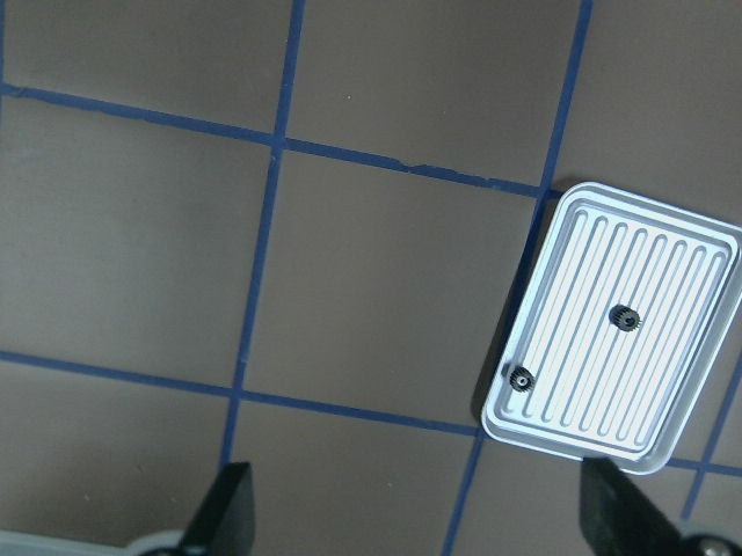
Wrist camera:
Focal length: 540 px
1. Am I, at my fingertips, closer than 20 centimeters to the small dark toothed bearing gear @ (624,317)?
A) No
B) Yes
A
